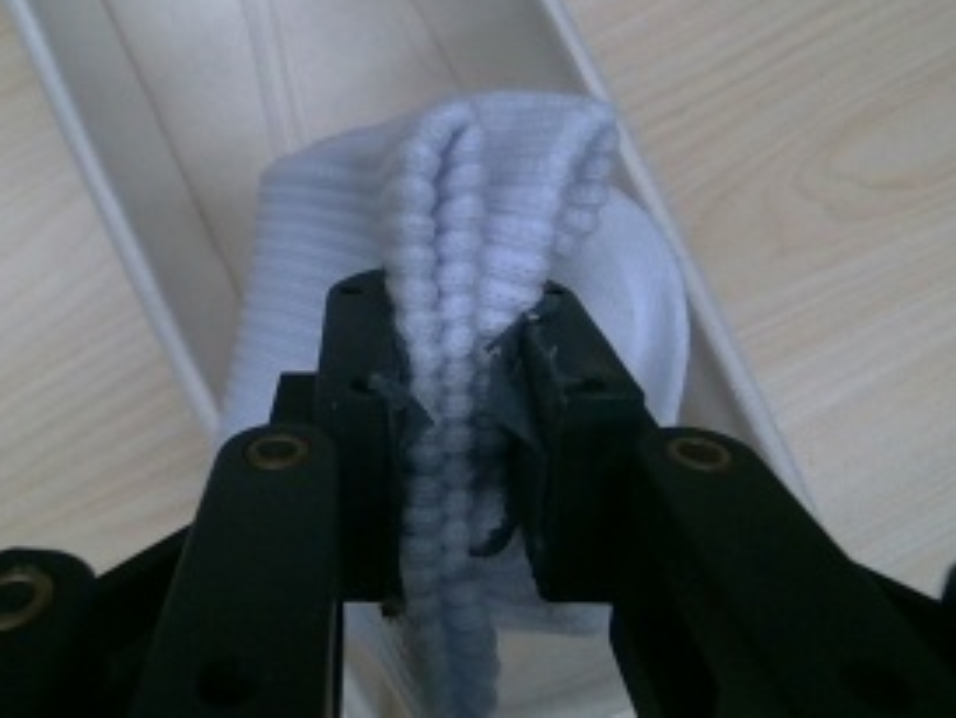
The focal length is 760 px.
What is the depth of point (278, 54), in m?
0.26
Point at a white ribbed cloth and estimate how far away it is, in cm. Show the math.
Position in the image: (460, 197)
Edges: (407, 654), (505, 95)
Size in the image = √((505 - 407)² + (654 - 95)²) = 568 px
Actual size ≈ 7.9 cm
Distance = focal length × actual size / size in the image = 760 × 7.9 / 568 = 10.6 cm
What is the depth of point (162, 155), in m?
0.25
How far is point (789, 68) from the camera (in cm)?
26.2
